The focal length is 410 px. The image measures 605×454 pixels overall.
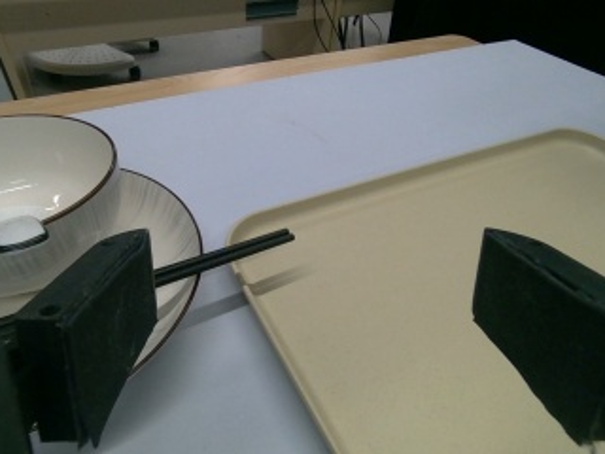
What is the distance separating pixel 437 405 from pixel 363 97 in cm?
33.9

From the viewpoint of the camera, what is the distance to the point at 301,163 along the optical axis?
1.140 feet

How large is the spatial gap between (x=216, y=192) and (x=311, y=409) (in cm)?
17.9

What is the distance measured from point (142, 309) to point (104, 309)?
0.63 inches

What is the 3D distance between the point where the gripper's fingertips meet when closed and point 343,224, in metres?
0.181

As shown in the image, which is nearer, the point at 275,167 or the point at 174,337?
the point at 174,337

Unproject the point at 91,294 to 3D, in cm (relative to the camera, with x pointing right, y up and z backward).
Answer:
(-3.5, -1.1, -6.6)

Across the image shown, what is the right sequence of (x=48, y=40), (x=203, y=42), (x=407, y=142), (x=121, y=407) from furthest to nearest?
(x=203, y=42), (x=48, y=40), (x=407, y=142), (x=121, y=407)

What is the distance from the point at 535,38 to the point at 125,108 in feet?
3.380

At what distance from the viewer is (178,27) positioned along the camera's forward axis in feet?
4.415

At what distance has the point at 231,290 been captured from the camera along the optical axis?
0.242 meters

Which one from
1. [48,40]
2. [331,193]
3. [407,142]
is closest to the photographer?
[331,193]

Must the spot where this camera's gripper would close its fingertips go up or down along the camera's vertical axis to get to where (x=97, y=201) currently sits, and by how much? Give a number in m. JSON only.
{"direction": "up", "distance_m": 0.020}

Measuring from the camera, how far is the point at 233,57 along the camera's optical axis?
196.4 cm

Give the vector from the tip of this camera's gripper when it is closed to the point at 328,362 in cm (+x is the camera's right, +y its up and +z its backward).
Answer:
(1.2, -6.2, -9.9)

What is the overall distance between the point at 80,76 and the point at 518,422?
1.974 metres

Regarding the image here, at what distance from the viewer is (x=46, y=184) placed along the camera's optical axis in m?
0.238

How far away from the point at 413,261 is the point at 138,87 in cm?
36.4

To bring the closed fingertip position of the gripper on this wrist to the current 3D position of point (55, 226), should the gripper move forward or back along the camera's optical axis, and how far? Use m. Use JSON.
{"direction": "forward", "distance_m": 0.058}

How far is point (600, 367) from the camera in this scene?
68 millimetres

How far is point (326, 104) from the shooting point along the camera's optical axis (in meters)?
0.433

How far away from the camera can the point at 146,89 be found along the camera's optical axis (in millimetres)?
450

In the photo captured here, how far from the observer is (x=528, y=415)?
205 mm

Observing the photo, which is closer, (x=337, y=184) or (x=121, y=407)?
(x=121, y=407)

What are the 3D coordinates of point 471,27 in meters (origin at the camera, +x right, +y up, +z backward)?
(0.463, 0.549, -1.159)

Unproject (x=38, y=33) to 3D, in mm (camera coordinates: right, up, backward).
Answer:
(-767, 564, -1130)

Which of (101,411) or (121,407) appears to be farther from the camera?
(121,407)
